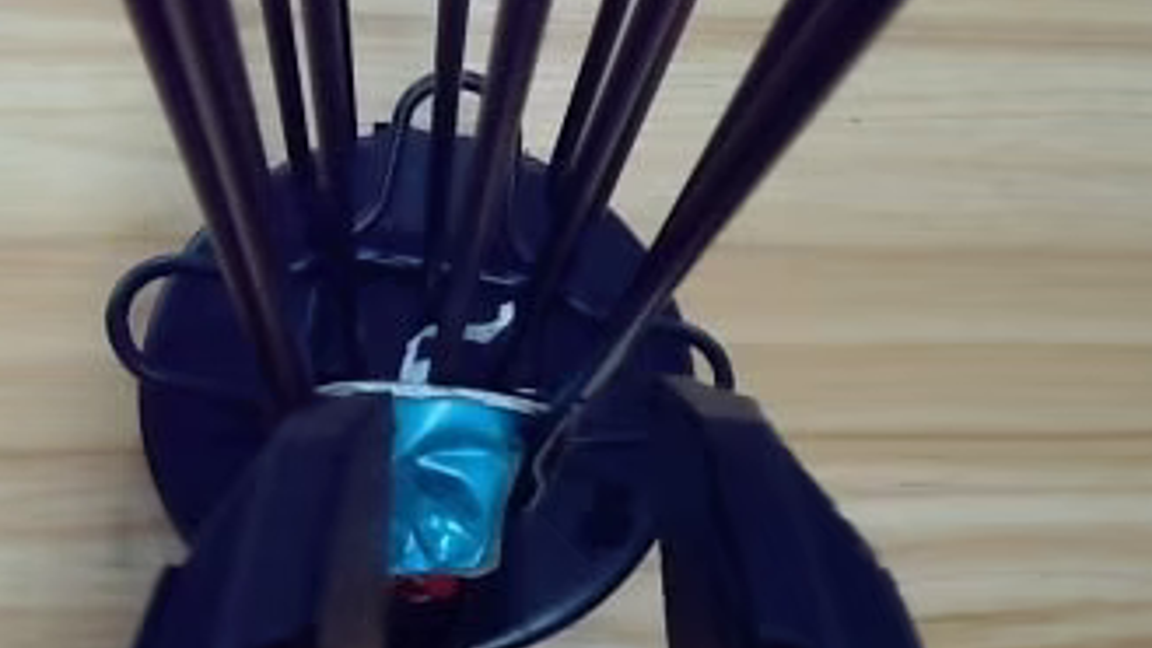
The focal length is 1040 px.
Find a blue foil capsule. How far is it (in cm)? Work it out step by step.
Pixel: (449, 488)
Edge pixels: (425, 576), (447, 392)
Apparent span = sqrt((447 - 425)**2 + (576 - 392)**2) = 185 px
True span ~ 2.6 cm
Depth = focal length * true span / apparent span = 1040 * 2.6 / 185 = 14.6 cm
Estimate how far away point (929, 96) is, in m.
0.251
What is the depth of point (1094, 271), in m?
0.246
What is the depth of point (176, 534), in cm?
20.4
